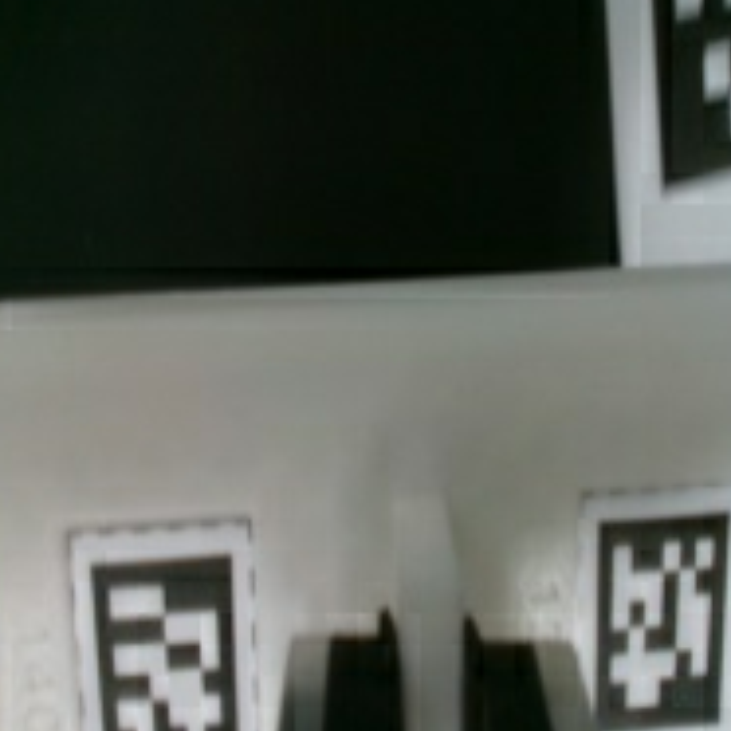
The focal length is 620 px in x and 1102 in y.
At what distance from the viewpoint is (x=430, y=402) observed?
8.4cm

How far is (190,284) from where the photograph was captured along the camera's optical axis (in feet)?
0.520

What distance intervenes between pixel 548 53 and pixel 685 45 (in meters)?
0.033

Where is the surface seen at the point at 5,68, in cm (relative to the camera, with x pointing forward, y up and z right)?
(15.4, 4.0, -8.7)

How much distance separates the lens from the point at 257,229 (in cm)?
15.6

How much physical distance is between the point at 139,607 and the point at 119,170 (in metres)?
0.088

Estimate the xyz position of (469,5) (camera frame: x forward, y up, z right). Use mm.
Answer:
(150, 49, 25)

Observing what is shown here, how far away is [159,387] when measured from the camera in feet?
0.275

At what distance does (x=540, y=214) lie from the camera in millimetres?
154

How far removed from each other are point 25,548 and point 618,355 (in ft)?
0.267

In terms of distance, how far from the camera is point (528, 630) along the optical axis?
0.088 meters

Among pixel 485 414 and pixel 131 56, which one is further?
pixel 131 56

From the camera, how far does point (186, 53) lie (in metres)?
0.153

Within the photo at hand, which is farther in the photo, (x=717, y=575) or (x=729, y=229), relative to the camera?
(x=729, y=229)

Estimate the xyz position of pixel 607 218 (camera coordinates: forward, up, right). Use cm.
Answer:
(15.3, 2.1, 6.1)

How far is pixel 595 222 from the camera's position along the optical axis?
15.4 cm

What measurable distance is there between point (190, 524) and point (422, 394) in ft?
0.108

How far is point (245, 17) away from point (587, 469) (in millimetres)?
105

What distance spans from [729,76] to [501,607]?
0.110 m

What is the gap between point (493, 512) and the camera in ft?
0.282

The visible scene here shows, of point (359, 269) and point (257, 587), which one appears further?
point (359, 269)
